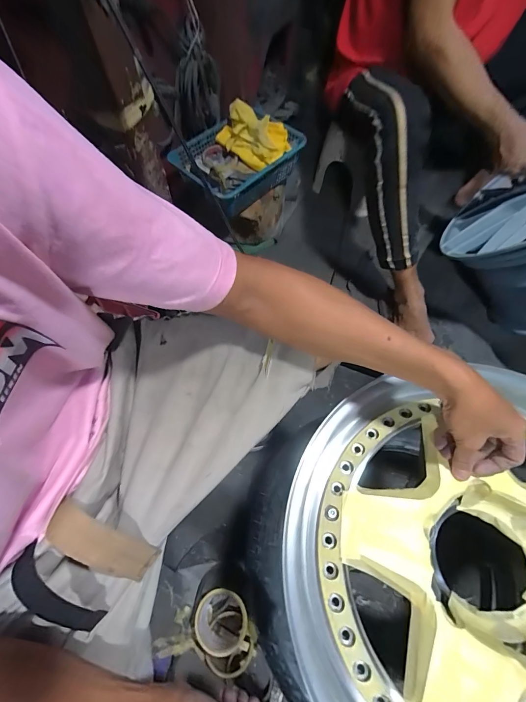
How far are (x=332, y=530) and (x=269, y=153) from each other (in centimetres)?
85.7

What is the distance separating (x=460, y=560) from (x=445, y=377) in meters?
0.528

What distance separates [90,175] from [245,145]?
2.649 feet

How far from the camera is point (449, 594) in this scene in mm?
359

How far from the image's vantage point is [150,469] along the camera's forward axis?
0.376 metres

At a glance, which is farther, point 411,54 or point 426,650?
point 411,54

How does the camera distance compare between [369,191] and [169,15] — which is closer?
[169,15]

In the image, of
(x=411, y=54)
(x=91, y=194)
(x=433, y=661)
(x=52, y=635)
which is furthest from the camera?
(x=411, y=54)

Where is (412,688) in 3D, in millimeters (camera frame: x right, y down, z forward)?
(145, 326, 306)

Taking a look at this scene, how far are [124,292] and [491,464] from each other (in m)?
0.435

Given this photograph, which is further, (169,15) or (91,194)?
(169,15)

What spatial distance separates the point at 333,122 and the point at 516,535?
110.9 centimetres

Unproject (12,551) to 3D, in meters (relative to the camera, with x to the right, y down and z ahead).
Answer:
(-0.239, 0.192, 0.303)

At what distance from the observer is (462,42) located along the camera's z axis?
0.669m

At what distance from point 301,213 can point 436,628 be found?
1.223 metres

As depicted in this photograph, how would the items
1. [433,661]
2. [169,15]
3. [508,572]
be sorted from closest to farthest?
[433,661] → [508,572] → [169,15]

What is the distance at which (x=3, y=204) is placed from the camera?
162 millimetres

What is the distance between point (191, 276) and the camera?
25.5 cm

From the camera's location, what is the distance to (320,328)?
0.318 metres

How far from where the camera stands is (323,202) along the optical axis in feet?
3.806

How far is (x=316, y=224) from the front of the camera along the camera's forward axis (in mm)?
1228

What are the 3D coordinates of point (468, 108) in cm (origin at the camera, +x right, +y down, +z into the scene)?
(44.9, -52.9, 69.2)

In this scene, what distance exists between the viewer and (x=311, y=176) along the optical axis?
3.878 ft
